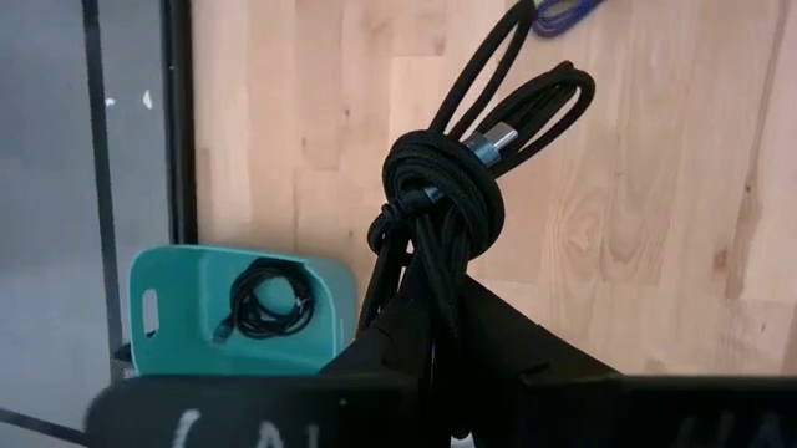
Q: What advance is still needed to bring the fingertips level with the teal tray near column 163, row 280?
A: 246 millimeters along the approach axis.
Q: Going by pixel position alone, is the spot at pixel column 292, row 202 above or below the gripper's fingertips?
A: In the image, the spot at pixel column 292, row 202 is above the gripper's fingertips.
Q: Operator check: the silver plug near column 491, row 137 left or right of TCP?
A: Right for the silver plug near column 491, row 137.
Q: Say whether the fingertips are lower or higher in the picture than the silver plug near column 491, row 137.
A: The fingertips are lower in the picture.
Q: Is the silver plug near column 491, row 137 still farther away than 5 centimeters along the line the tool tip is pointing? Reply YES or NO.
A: NO
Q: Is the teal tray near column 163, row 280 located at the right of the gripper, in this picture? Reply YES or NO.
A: NO
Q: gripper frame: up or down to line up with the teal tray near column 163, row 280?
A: In the end effector's frame, the vertical direction toward the teal tray near column 163, row 280 is down.
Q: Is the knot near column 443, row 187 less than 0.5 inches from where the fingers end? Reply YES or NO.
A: NO
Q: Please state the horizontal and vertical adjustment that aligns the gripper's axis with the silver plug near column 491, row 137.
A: The gripper should go 16 millimeters right and 40 millimeters up.
